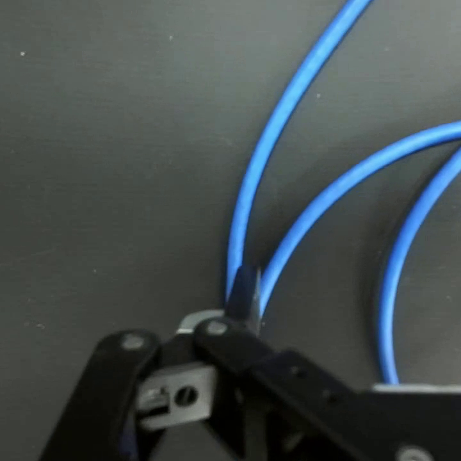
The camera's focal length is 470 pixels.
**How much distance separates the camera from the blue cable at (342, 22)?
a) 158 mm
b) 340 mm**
a

